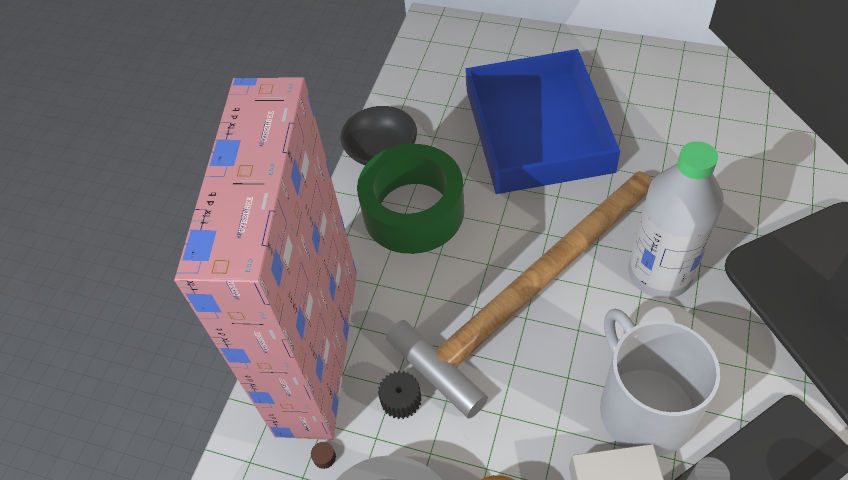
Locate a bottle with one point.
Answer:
[677, 223]

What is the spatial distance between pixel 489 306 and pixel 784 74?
0.342 metres

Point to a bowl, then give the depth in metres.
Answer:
(376, 132), 0.917 metres

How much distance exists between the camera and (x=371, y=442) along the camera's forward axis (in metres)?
0.710

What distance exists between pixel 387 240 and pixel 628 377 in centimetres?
27.4

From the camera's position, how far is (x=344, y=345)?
756 mm

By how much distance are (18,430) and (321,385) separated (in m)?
1.210

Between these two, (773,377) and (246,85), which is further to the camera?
(773,377)

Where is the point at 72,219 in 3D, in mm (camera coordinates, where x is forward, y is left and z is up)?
(1887, 844, 49)

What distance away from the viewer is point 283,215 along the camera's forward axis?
0.538 metres

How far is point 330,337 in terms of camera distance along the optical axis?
693mm

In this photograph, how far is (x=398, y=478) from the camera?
642 mm

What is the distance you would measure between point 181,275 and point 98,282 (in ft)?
4.639

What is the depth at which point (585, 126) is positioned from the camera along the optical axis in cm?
90.1

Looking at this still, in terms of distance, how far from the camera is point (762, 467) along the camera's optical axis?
26.17 inches

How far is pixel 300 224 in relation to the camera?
0.583 meters

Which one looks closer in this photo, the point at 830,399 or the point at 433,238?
the point at 830,399

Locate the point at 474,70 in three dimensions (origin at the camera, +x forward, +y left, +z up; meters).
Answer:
(0.920, -0.059, 0.199)

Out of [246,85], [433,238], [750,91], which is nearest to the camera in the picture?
[246,85]
